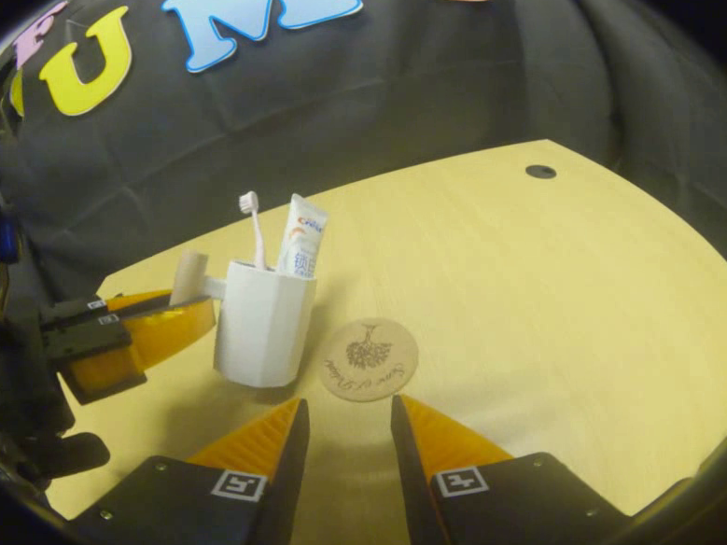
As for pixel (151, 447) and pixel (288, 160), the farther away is pixel (288, 160).
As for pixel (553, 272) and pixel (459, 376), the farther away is pixel (553, 272).
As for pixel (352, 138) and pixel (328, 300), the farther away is pixel (352, 138).
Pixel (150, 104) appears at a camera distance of 15.8 inches.
